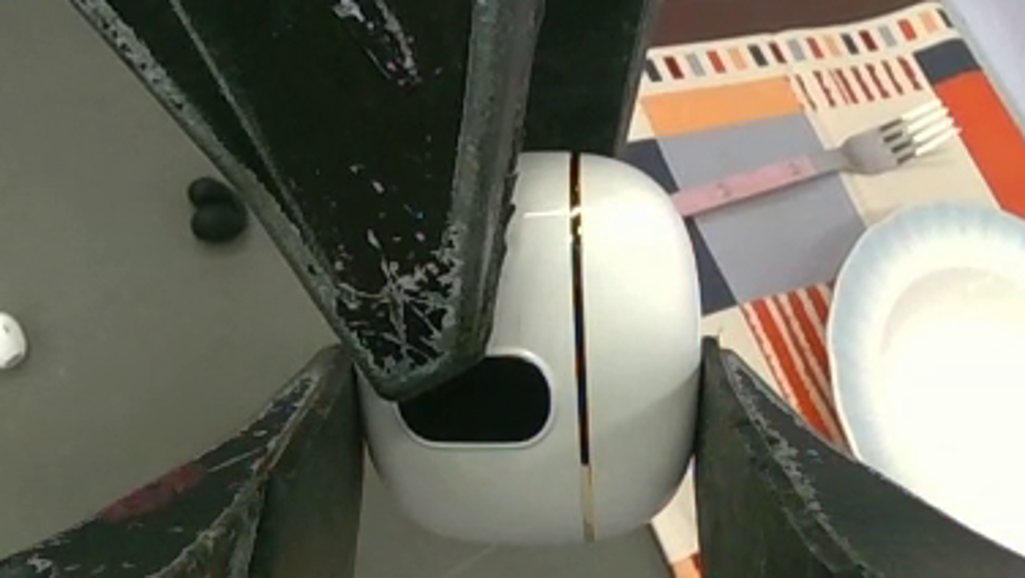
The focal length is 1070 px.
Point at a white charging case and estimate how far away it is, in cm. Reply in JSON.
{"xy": [554, 443], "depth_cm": 13.0}
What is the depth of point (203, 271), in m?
0.40
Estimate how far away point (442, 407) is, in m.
0.13
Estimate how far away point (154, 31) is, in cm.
11.2
